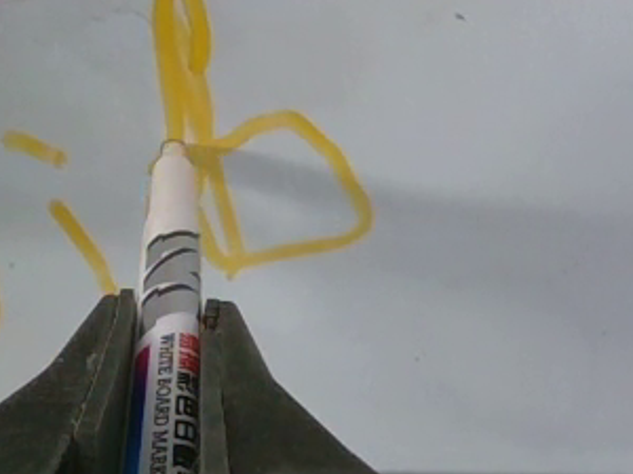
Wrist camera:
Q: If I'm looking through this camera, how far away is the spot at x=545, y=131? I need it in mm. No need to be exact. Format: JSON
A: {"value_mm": 181}
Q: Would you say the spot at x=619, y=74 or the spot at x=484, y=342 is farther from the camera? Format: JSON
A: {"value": "spot at x=484, y=342"}
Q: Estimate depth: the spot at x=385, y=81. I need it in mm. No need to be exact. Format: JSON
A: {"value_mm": 171}
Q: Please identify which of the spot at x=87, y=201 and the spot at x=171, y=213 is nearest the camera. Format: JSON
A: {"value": "spot at x=171, y=213"}
